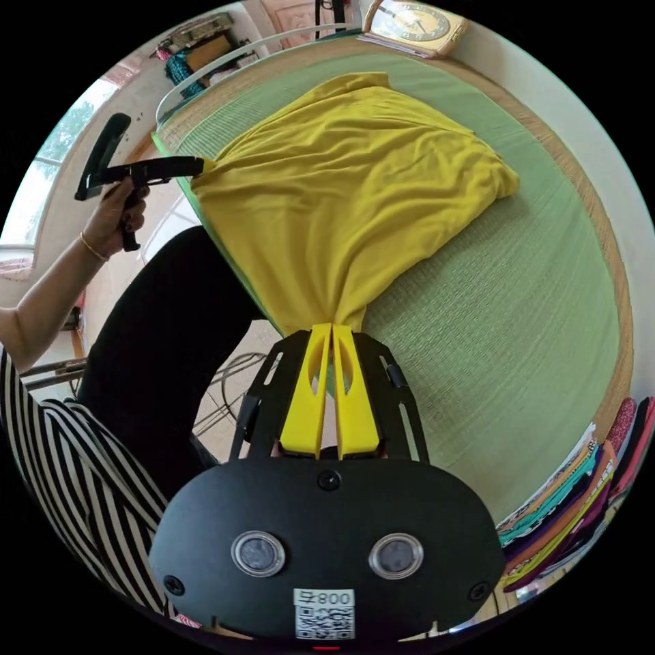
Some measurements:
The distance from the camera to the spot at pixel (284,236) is 256 mm.
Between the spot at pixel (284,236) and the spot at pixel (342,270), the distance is 102 mm.
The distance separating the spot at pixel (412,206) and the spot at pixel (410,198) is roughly 14 mm.
